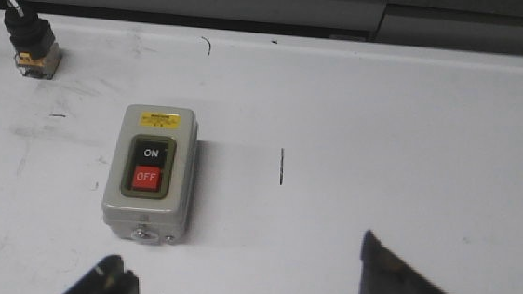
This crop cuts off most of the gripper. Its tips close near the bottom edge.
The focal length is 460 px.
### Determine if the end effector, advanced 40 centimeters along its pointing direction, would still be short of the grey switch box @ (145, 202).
no

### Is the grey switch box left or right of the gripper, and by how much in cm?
left: 6.8 centimeters

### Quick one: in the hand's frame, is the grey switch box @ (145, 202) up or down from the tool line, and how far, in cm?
down: 6.7 centimeters

